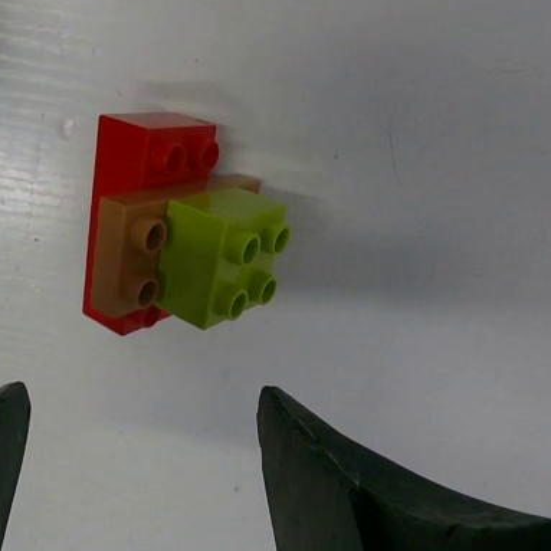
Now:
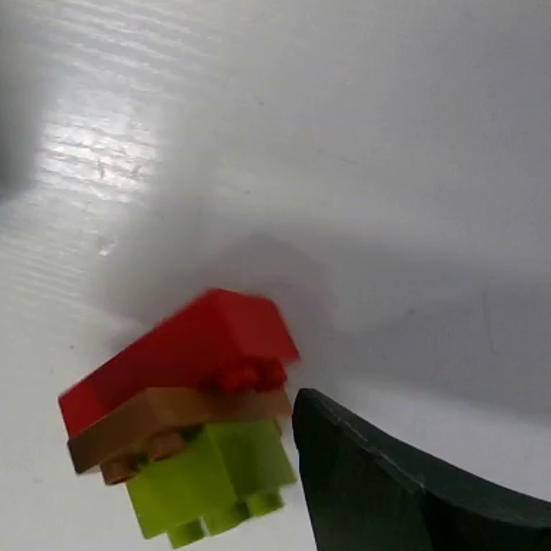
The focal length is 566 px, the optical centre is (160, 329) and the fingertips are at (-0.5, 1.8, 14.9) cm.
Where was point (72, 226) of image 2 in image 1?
[31, 109]
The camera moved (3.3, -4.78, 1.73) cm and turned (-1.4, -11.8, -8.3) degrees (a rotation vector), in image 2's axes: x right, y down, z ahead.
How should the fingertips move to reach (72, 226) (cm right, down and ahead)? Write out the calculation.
Same point in image 1: (31, 109)
Lens distortion: small
Corrected for the turn = (31, 109) rotated by (1.4, 11.8, 8.3) degrees = (182, 90)
Disparity in y = 90 − 226 = -136 px
Pixels from centre = 90 − 329 = -239 px
Depth = (focal length × move down − pixels from centre × move ahead) / disparity = (566 × (-4.78) − (-239) × 1.73) / (-136) = (-2705.48 − (-413.47)) / (-136) = -2292.01 / (-136) = 16.9 cm
Right of the camera = (x − centre x) × depth / focal length = (72 − 160) × 16.9 / 566 = -2.6 cm
Down from the camera = (y − centre y) × depth / focal length = (226 − 329) × 16.9 / 566 = -3.1 cm
Offset = (right, down, depth) − fingertips = (-2.6, -3.1, 16.9) − (-0.5, 1.8, 14.9) = (-2.1, -4.9, 2.0) cm
Would the fingertips close on that exact spot? no
